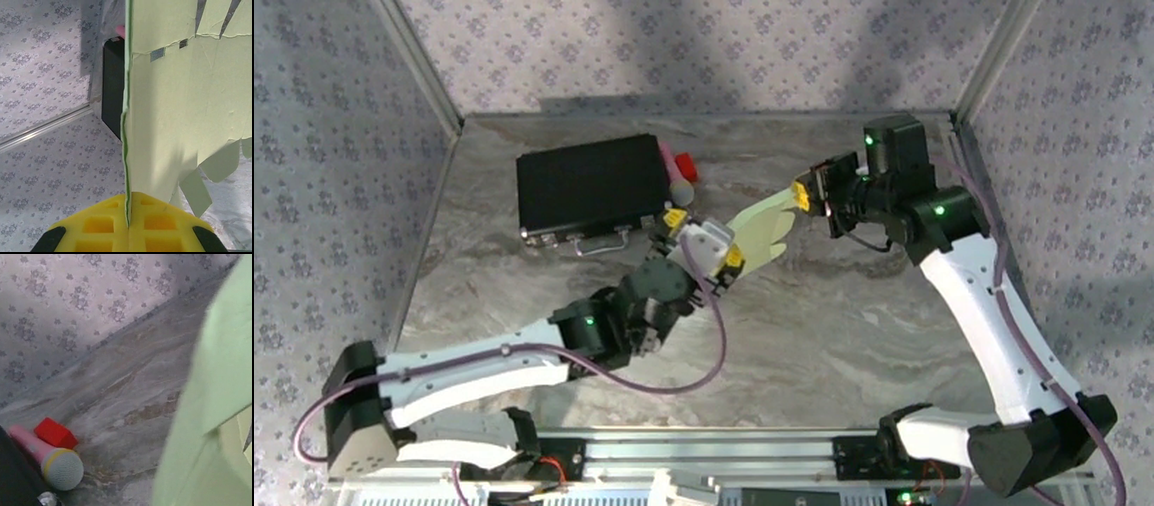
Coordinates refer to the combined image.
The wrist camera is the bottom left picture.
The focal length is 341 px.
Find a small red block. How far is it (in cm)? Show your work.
Location: (55, 431)
Opposite edges: (38, 424), (75, 446)
Apparent span = √((75 − 38)² + (446 − 424)²) = 43 px
True span ≈ 6.6 cm
Distance from the camera = focal length × true span ÷ apparent span = 341 × 6.6 ÷ 43 = 52.3 cm
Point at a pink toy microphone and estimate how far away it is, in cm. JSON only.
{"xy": [51, 455], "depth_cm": 43.4}
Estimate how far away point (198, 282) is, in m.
0.76
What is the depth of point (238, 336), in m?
0.08
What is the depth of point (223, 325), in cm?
9.2
